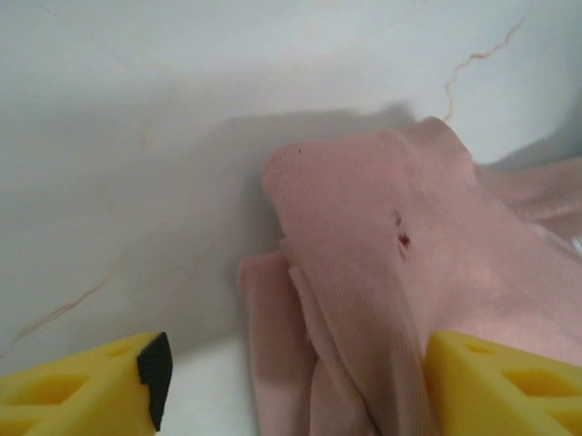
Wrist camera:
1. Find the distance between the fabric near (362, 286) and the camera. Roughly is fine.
9 cm
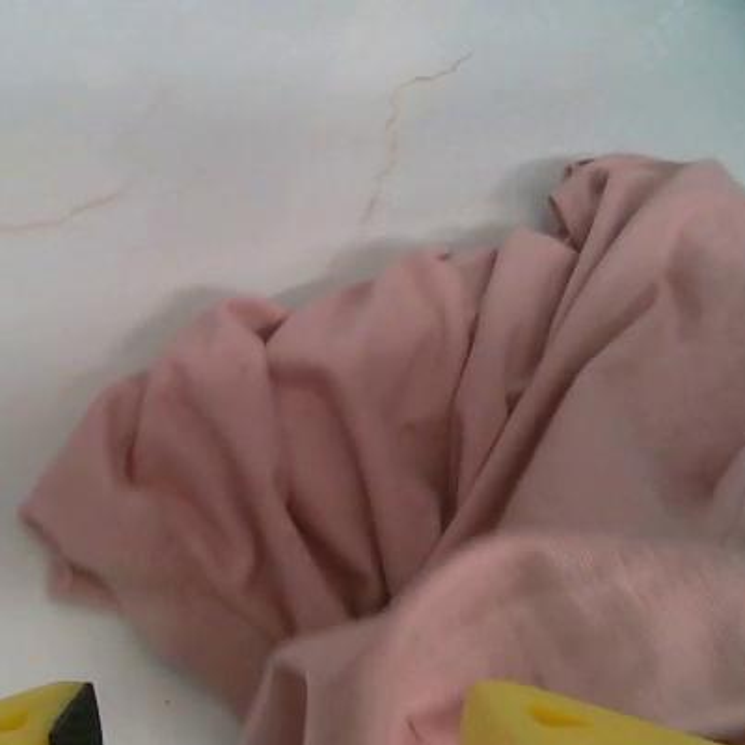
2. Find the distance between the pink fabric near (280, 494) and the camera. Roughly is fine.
26 cm
